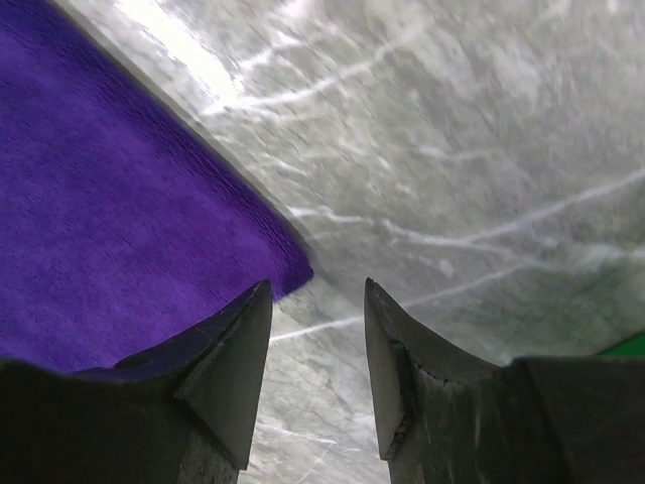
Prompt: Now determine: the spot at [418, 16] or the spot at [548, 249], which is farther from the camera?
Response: the spot at [548, 249]

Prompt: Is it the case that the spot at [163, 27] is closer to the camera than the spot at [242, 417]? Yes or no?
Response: no

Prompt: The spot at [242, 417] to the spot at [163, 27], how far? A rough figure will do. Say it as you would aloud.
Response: thirteen centimetres

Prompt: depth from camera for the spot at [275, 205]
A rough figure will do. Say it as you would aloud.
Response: sixteen centimetres

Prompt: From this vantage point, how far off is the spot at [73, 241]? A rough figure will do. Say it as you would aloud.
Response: seventeen centimetres

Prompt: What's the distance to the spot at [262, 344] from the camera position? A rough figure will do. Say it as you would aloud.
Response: thirteen centimetres

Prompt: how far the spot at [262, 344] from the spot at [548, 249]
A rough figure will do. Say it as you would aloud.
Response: eleven centimetres

